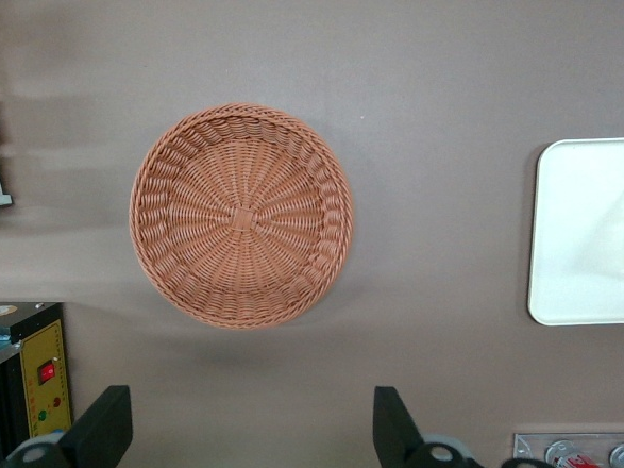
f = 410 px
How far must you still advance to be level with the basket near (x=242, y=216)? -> ~42.9 centimeters
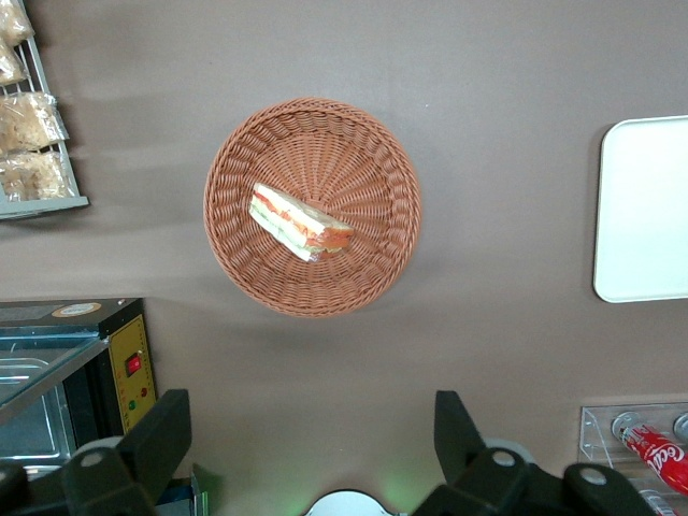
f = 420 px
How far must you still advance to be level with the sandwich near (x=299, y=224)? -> ~36.1 centimeters
